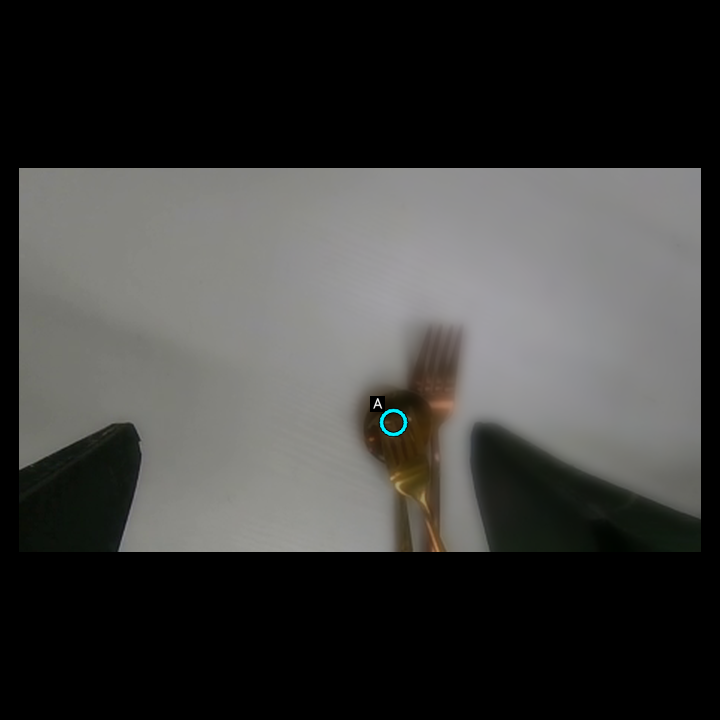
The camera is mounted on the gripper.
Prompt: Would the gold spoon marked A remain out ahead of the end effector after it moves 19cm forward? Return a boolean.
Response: False

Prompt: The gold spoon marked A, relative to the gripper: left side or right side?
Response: Right

